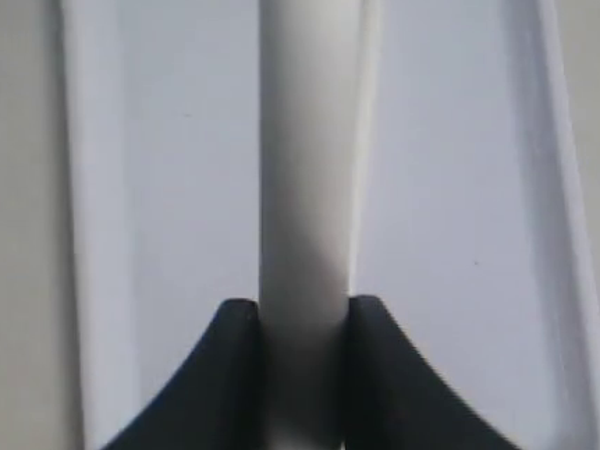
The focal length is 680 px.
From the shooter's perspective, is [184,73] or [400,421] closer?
[400,421]

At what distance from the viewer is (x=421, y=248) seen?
0.286m

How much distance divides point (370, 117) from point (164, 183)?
0.091m

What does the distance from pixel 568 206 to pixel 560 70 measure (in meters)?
0.060

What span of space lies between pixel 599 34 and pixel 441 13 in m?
0.070

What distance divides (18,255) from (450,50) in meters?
0.199

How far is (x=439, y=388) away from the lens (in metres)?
0.090

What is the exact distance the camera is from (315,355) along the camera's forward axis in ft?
0.337

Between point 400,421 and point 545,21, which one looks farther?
point 545,21

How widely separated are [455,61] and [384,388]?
0.758ft

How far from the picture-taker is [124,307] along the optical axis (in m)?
0.278

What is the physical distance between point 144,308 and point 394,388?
20.5 cm

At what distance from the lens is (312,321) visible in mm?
101

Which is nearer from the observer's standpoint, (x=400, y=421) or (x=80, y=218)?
(x=400, y=421)

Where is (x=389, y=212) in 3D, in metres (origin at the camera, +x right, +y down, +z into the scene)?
(0.037, -0.005, 0.286)

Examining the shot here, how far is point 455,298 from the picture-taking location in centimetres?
28.5

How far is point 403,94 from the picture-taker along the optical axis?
0.954ft

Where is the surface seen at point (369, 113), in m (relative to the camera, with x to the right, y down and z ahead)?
(0.030, -0.048, 0.292)

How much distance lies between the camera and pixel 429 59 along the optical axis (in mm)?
293

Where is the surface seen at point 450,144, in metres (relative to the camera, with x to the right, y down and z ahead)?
(0.064, -0.034, 0.290)

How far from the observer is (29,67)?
0.921 ft
